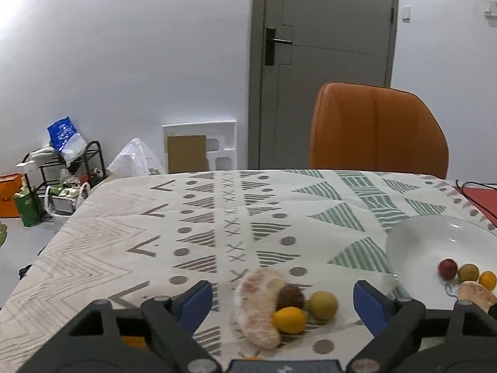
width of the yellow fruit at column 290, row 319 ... 2.9 centimeters
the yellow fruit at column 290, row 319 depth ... 22.5 centimeters
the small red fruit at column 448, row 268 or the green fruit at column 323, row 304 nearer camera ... the green fruit
